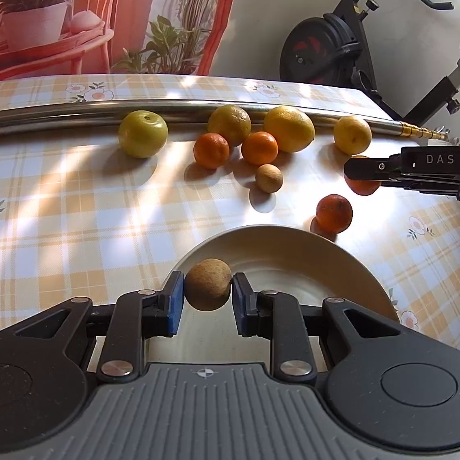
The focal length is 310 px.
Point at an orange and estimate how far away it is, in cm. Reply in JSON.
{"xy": [260, 145], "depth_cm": 30.3}
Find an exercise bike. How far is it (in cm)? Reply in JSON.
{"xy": [325, 50], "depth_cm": 110.3}
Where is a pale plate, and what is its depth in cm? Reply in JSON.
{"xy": [292, 261], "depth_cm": 23.6}
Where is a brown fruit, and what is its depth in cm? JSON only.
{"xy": [334, 213], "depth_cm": 26.5}
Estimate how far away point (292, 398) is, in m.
0.050
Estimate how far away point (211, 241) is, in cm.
20.9
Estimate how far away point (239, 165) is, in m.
0.316
